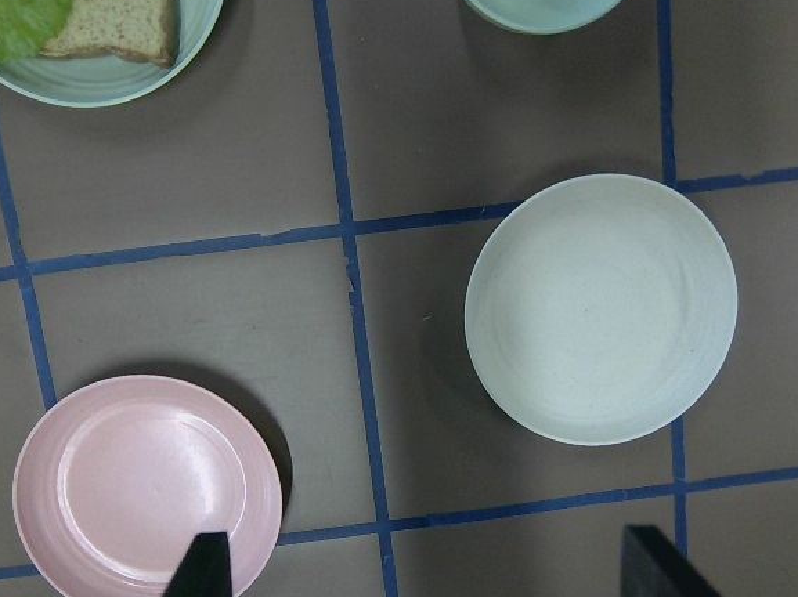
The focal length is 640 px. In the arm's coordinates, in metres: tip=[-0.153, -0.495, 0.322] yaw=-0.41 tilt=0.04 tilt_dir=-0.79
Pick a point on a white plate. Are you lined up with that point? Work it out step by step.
White plate: pixel (603, 289)
Going straight down, the gripper lands at: (375, 332)
Error right in the picture ≈ 0.174 m
Error up in the picture ≈ 0.030 m
Picture right, in the arm's axes = (cos(yaw), sin(yaw)) = (cos(-0.41), sin(-0.41)) = (0.917, -0.399)
Picture up, in the arm's axes = (-sin(yaw), cos(yaw)) = (0.399, 0.917)
Move = error right * picture right + error up * picture up = 0.174 * (0.917, -0.399) + 0.030 * (0.399, 0.917) = (0.172, -0.042) m
Target = tip + move = (-0.153, -0.495) + (0.172, -0.042) = (0.019, -0.537) m
Distance to move = sqrt(0.172^2 + (-0.042)^2) = 0.177 m
Lined up (within 0.02 m)? 0.177 >= 0.02, so no
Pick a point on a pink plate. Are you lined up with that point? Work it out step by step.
Pink plate: pixel (138, 463)
Going straight down, the gripper lands at: (375, 332)
Error right in the picture ≈ -0.187 m
Error up in the picture ≈ -0.099 m
Picture right, in the arm's axes = (cos(yaw), sin(yaw)) = (cos(-0.41), sin(-0.41)) = (0.917, -0.399)
Picture up, in the arm's axes = (-sin(yaw), cos(yaw)) = (0.399, 0.917)
Move = error right * picture right + error up * picture up = -0.187 * (0.917, -0.399) + (-0.099) * (0.399, 0.917) = (-0.211, -0.016) m
Target = tip + move = (-0.153, -0.495) + (-0.211, -0.016) = (-0.364, -0.511) m
Distance to move = sqrt((-0.211)^2 + (-0.016)^2) = 0.212 m
Lined up (within 0.02 m)? 0.212 >= 0.02, so no
